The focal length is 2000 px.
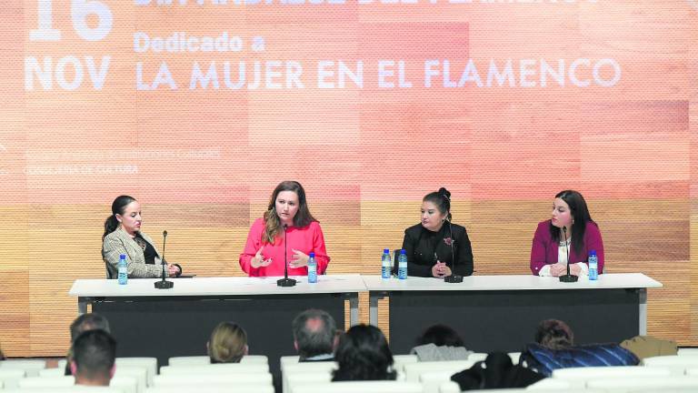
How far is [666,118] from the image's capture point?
17.6m

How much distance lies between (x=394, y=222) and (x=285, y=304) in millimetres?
3825

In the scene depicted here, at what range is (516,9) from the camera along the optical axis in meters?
17.5

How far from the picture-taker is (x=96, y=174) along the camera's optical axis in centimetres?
1728

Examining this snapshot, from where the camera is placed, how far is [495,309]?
46.6 ft

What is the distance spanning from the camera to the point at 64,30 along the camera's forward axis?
17.1 m

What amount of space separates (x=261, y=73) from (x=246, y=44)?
11.1 inches

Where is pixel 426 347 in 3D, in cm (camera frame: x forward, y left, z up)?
(1037, -40, -79)

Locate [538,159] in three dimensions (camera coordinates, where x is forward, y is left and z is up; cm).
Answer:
(1758, -167, 32)

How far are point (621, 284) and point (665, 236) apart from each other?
373 cm

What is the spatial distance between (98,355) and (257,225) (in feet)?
22.6

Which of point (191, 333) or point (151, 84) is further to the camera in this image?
point (151, 84)

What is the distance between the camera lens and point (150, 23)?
17187 mm

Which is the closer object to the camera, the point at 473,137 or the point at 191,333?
the point at 191,333

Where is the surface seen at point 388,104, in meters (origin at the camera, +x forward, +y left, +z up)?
(17.37, -0.34, 0.80)

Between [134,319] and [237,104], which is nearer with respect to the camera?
[134,319]

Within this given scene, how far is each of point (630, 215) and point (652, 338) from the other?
7220 mm

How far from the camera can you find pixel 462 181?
17.6 m

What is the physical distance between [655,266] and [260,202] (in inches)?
140

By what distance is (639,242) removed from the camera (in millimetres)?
17781

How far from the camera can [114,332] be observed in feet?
45.0
